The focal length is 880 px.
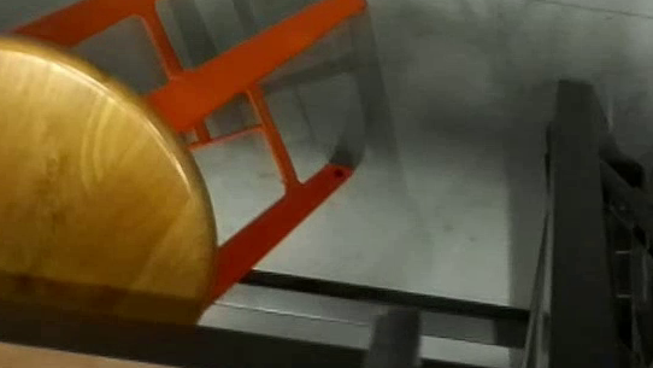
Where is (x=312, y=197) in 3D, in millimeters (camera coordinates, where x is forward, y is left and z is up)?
(1302, 17, -20)

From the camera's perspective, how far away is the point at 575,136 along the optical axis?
1066 millimetres

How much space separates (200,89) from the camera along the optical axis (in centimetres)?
90.2

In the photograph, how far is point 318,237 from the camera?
1.530 metres

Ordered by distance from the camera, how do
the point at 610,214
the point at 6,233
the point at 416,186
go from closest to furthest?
the point at 6,233 → the point at 610,214 → the point at 416,186

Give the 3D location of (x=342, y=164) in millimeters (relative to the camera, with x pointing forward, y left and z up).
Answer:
(1476, -29, 31)

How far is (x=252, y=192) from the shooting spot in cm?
150.4

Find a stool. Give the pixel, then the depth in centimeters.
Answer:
(28, 167), 83.4 centimeters

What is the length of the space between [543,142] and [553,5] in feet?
0.708

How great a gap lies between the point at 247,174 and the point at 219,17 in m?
0.247

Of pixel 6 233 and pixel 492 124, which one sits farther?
pixel 492 124

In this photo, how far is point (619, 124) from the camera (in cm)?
136.7

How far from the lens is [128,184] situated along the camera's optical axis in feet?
2.666

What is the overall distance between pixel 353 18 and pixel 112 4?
0.362 meters

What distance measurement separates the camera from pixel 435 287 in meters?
1.515

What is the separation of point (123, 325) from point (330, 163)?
0.895 meters

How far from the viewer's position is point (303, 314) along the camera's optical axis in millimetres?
1199

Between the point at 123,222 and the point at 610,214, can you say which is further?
the point at 610,214
